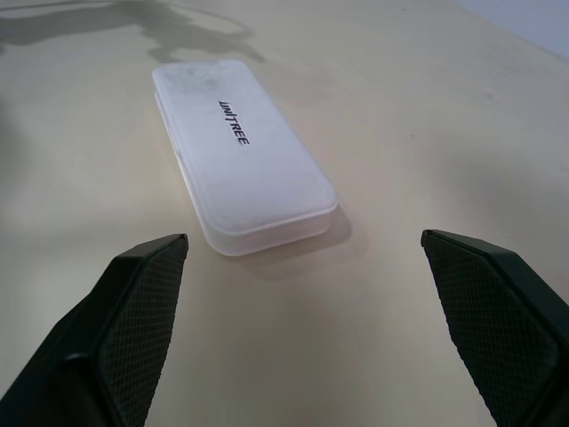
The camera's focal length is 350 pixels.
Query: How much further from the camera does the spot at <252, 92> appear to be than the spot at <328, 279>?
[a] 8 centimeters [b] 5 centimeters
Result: [a]
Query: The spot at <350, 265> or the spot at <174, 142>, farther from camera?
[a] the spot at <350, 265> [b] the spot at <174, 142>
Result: [b]
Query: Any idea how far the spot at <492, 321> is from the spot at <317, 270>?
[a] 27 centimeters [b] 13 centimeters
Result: [b]
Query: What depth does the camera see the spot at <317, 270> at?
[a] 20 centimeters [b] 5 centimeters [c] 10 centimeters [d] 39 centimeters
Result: [a]
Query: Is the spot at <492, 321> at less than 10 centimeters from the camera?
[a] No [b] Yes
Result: [b]
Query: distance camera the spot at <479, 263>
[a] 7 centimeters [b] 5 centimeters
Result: [a]
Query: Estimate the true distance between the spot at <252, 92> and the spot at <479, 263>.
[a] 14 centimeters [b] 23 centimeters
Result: [b]
